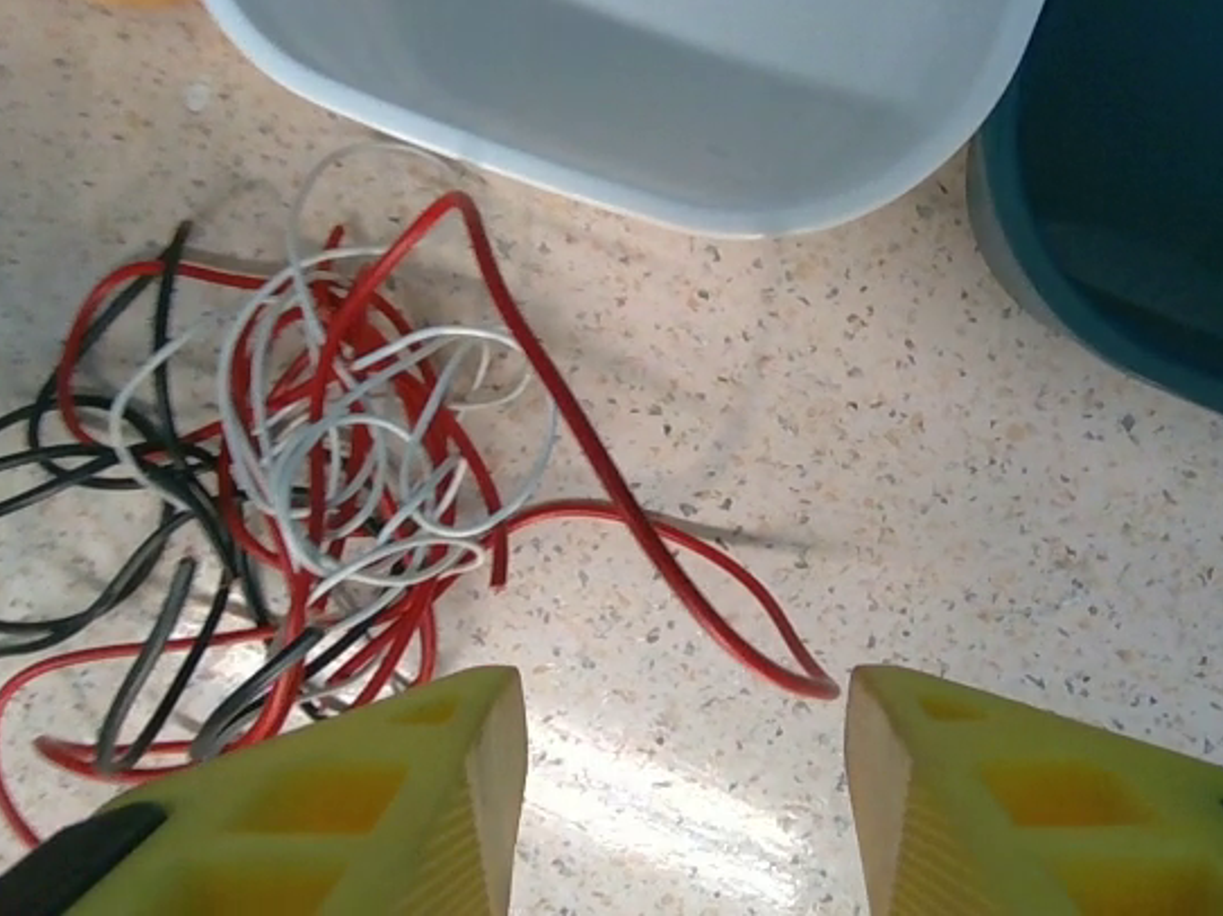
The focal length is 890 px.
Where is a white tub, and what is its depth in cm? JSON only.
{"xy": [623, 37], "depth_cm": 21.7}
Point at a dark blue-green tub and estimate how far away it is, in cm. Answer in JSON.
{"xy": [1212, 127], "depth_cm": 20.7}
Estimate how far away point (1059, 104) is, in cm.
21.0
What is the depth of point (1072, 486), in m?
0.217
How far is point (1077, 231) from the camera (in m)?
0.212
